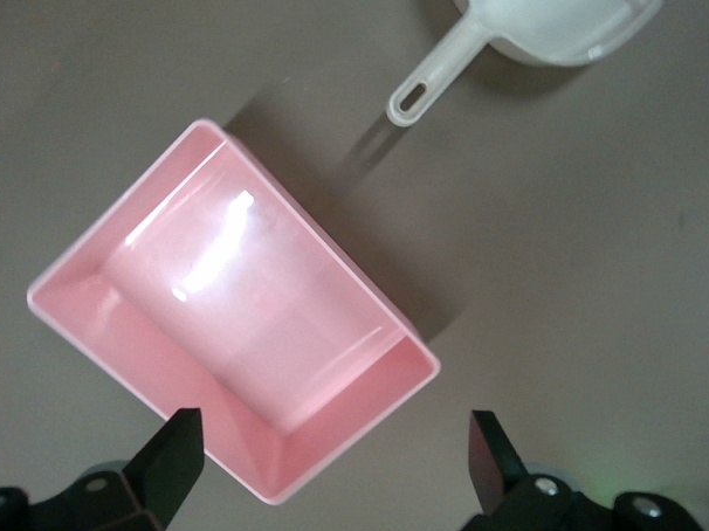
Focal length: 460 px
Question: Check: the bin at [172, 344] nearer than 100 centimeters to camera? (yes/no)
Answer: yes

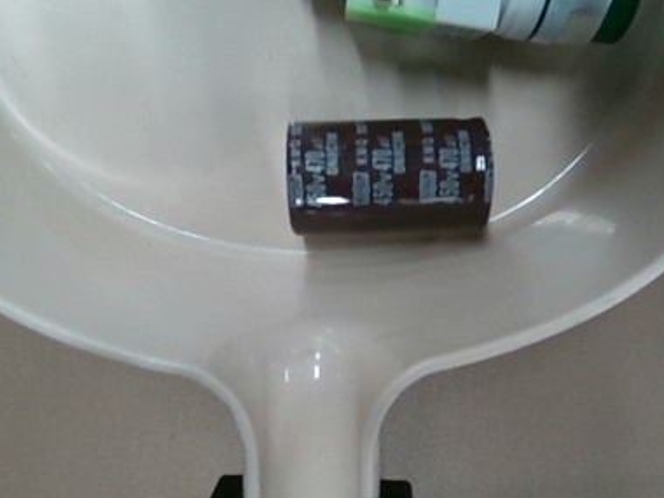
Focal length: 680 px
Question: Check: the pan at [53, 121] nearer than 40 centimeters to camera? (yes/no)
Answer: yes

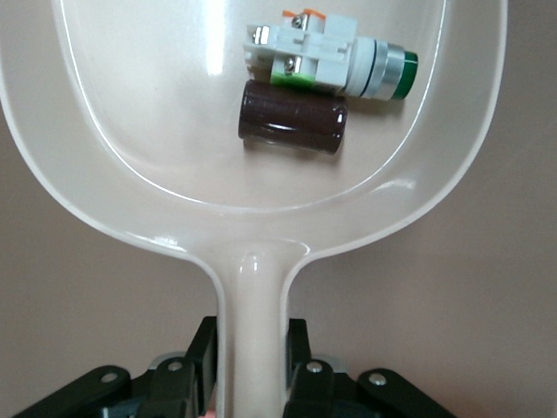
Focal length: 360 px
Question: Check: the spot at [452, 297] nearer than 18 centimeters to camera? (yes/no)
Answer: no

